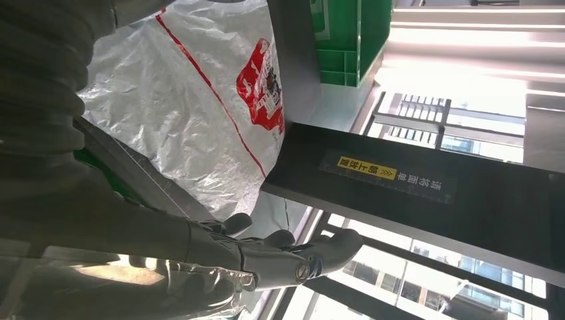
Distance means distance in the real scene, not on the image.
Between pixel x=204, y=214 and pixel x=275, y=128, the distance is 149 mm.
Between pixel x=160, y=21 and pixel x=204, y=214, the one more in the foreground is pixel x=160, y=21.
The camera is separated from pixel x=245, y=193 by 364 mm.
The real-world distance between pixel x=240, y=193 and pixel x=160, y=21 is approximately 205 mm.
Looking through the camera, pixel x=275, y=128 is about 386 mm away.
